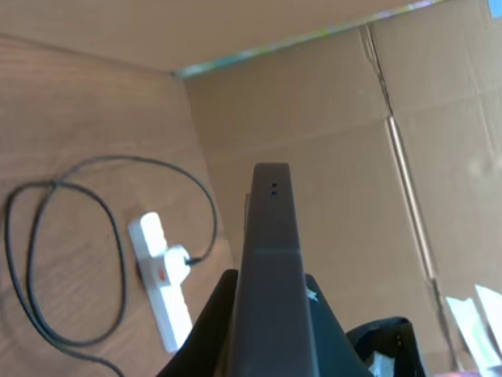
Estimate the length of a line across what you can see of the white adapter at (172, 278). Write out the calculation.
Real size ≈ 6.3 cm
Edges: (146, 287), (189, 273)
Apparent size = √((189 - 146)² + (287 - 273)²) = 45 px
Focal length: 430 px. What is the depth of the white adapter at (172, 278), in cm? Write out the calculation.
Distance from the camera = focal length × real size / apparent size = 430 × 6.3 / 45 = 60.2 cm
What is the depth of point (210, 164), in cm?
101.5
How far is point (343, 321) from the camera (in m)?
0.989
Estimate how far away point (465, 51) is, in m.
0.906
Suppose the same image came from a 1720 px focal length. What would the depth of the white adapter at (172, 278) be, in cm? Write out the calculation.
Distance from the camera = focal length × real size / apparent size = 1720 × 6.3 / 45 = 240.8 cm
